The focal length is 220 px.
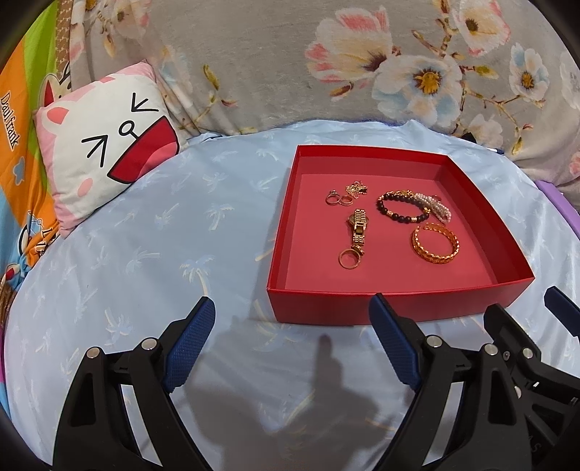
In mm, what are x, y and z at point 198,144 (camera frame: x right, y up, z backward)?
(-207, 206, -445)

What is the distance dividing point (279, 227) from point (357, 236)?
92mm

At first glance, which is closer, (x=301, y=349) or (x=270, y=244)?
(x=301, y=349)

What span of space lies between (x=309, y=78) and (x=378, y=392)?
0.513 meters

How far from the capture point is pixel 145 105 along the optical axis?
35.3 centimetres

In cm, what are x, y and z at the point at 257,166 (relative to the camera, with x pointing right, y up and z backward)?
(-5.3, 11.3, -35.1)

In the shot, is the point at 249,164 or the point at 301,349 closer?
the point at 301,349

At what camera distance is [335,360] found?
140 mm

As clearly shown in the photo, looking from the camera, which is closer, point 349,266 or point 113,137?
point 349,266

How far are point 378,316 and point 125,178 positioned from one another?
1.588ft

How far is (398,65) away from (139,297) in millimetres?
573

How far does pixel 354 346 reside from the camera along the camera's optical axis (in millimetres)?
146

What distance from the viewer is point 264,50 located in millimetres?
337

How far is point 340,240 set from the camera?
228mm

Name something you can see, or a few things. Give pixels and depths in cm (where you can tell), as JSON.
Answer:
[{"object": "gold watch", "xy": [359, 228], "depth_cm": 22.5}, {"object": "shallow red box", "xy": [362, 308], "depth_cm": 13.7}, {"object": "cartoon-face pillow", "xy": [105, 145]}, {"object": "thin chain", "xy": [357, 188]}, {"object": "dark bead bracelet", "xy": [402, 208]}, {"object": "grey floral blanket", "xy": [290, 62], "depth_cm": 35.7}]

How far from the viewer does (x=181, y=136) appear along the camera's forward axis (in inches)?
18.16

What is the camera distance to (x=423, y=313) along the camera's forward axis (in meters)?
0.139

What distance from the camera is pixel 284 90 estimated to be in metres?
0.413
